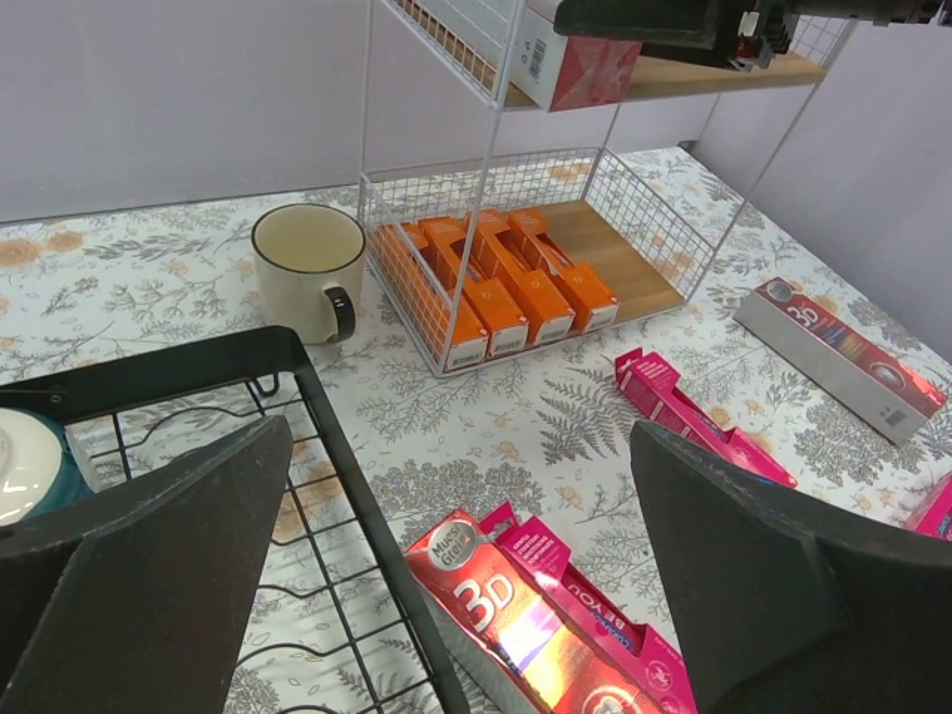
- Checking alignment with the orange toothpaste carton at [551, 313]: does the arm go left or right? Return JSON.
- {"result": "right"}
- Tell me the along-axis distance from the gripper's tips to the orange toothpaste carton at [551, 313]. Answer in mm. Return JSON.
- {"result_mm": 281}
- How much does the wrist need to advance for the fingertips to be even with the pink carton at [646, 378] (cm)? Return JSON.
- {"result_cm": 23.0}
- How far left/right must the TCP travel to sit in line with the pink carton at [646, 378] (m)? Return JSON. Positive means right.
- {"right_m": 0.157}
